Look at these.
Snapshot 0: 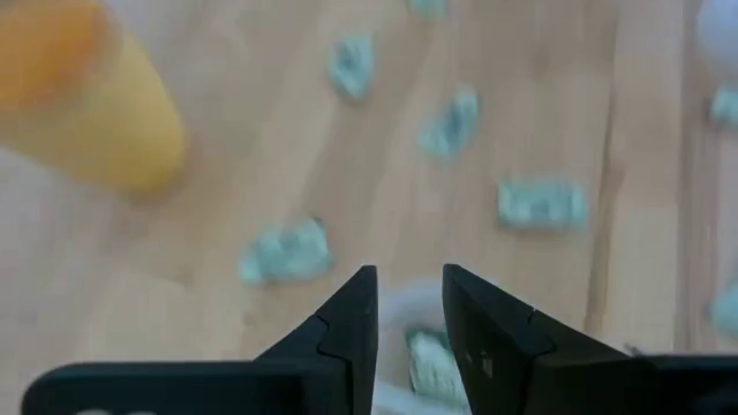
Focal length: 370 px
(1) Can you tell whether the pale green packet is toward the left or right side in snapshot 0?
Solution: right
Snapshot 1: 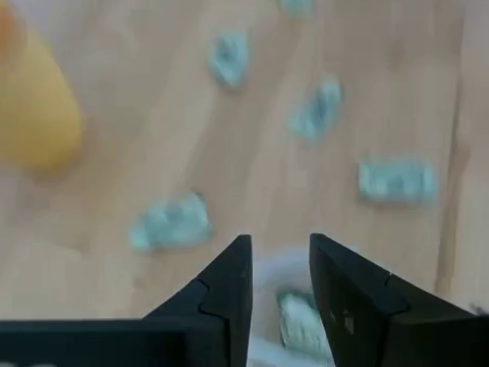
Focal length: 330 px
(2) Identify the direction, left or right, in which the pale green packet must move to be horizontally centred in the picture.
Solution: left
